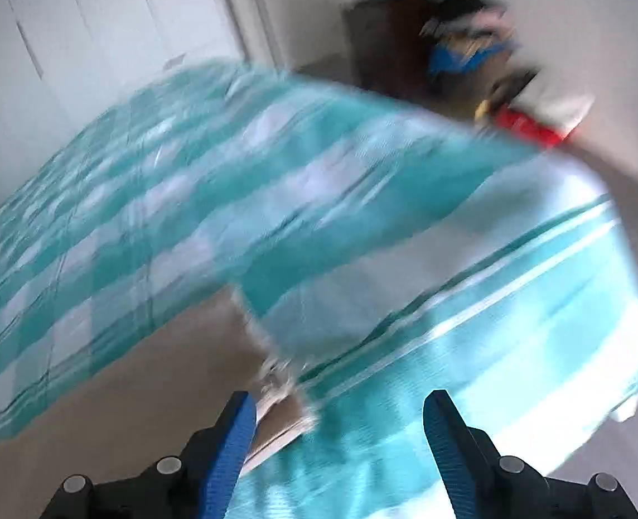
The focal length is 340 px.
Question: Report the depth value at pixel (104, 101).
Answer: It's roughly 173.9 cm from the lens.

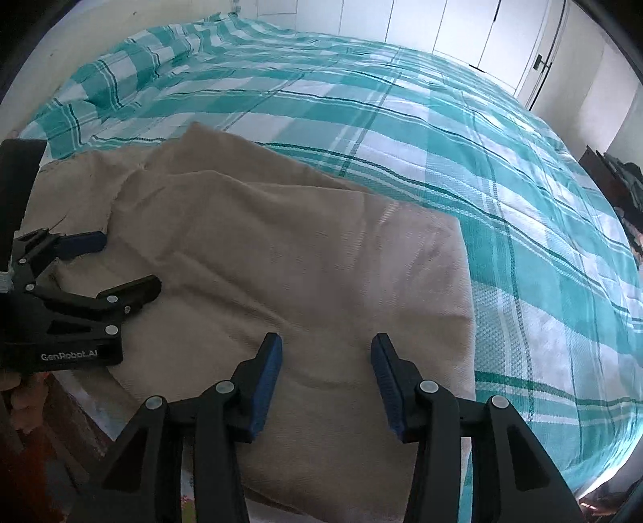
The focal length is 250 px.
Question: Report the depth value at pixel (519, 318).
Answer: It's roughly 14.3 cm from the lens.

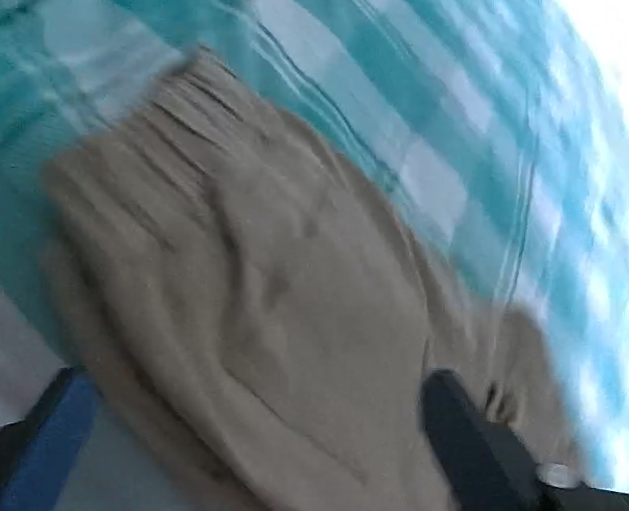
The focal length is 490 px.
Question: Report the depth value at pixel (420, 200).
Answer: It's roughly 39.1 cm from the lens.

